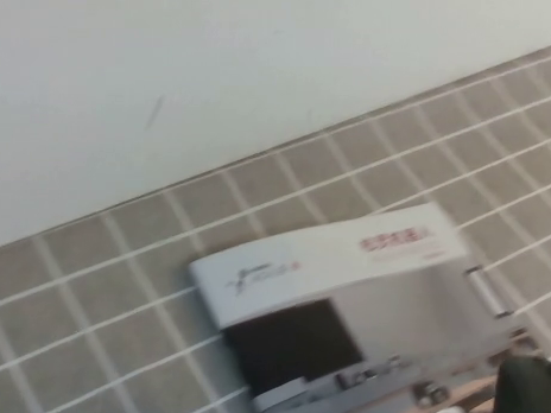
**Question:** What's the distance between the point at [546, 304] and the point at [344, 300]? (in centimetres)
**Answer:** 16

**Question:** Please tell me the depth of the point at [441, 177] as seen from the camera. (in centimetres)
**Answer:** 60

**Question:** What's farther from the viewpoint: the point at [61, 141] or the point at [355, 49]?
**Answer:** point at [355, 49]

**Question:** Now determine: the point at [222, 57] or the point at [502, 299], which is farther from the camera?
**Answer:** point at [502, 299]

**Question:** Distance of the point at [344, 300] from the lens? (in centimetres)
**Answer:** 50

**Question:** please estimate depth for the point at [546, 304]
(in centimetres)
**Answer:** 54

